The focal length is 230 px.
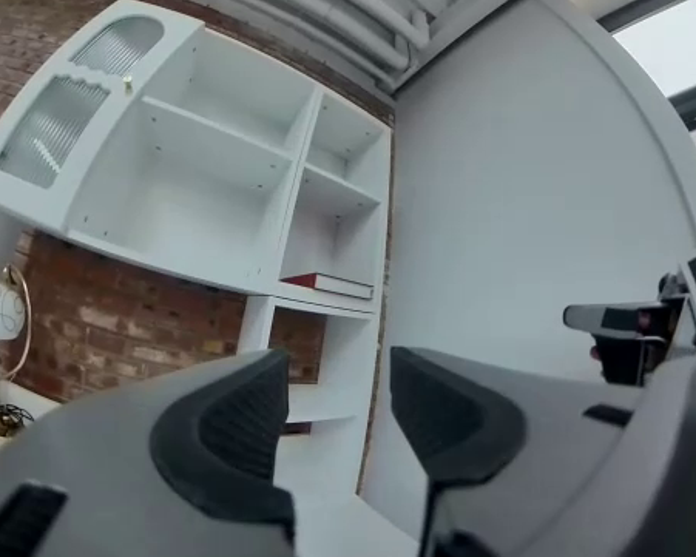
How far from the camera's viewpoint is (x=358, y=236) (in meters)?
0.725

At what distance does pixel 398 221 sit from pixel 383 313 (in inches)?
17.47

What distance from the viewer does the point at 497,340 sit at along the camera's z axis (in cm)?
65.4

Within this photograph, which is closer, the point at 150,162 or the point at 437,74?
the point at 150,162

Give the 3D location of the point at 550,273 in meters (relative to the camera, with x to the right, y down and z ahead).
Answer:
(0.577, 0.010, 0.557)

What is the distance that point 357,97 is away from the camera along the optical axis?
108.6 centimetres

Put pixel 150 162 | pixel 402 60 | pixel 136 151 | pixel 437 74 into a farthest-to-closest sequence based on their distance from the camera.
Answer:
pixel 437 74 → pixel 402 60 → pixel 150 162 → pixel 136 151

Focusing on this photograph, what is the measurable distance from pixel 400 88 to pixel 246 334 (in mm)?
1727

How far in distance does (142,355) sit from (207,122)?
65.2 cm

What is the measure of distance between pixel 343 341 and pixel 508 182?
2.509ft

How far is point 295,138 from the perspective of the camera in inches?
22.64

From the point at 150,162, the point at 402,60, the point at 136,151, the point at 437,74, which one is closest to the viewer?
the point at 136,151

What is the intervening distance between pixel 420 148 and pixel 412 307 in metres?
0.791

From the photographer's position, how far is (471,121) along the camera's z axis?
2.664ft

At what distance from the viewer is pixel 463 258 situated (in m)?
0.795

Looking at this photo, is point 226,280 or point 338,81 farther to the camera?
point 338,81

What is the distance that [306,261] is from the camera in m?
0.779

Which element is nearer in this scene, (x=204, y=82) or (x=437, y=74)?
(x=204, y=82)

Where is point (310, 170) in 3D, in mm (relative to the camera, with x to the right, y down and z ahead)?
(-94, -271, 540)

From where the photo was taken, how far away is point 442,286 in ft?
2.779

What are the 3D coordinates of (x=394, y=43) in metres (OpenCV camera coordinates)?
(0.299, -1.391, 0.958)

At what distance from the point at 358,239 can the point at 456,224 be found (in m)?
0.408

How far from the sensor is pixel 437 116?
973mm
